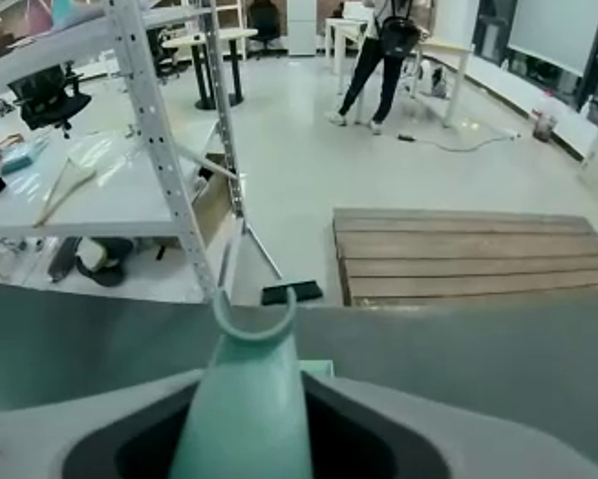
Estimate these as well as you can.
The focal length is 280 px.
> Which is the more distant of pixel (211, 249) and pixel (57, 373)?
pixel (211, 249)
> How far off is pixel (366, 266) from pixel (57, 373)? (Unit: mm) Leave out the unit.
1143
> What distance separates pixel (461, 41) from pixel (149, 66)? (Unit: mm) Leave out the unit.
5726
